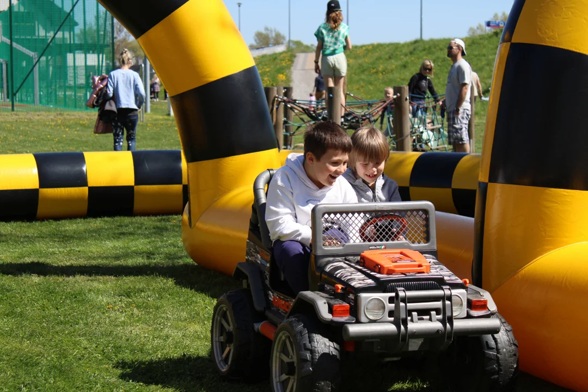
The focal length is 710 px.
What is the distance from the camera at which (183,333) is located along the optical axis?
401 cm

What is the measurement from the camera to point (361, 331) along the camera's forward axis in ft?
8.26

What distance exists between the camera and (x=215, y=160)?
17.7 ft

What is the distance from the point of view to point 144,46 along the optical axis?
5309mm

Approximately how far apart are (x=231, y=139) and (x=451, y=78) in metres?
5.17

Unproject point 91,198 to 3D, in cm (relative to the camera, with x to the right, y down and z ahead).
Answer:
(-215, 3, 758)

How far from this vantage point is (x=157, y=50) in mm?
5250

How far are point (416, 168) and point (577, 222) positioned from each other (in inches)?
148

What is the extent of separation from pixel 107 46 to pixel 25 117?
3207 mm

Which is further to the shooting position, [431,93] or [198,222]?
[431,93]

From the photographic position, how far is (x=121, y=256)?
6.00 meters

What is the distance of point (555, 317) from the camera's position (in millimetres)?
3086

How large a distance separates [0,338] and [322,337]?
2047 mm

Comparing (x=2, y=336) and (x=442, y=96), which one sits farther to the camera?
(x=442, y=96)

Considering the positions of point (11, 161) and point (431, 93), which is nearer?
point (11, 161)

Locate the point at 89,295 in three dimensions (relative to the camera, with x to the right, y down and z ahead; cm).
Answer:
(-135, 66, 469)

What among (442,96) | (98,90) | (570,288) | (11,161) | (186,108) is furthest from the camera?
(442,96)

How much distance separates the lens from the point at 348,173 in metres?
3.86

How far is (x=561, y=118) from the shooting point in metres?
3.28

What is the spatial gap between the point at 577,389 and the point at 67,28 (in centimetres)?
2076

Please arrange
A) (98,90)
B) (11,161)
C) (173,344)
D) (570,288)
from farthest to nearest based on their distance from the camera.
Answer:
(98,90) → (11,161) → (173,344) → (570,288)

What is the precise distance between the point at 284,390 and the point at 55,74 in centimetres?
2071

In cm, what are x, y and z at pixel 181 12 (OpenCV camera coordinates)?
(-81, -131, 510)
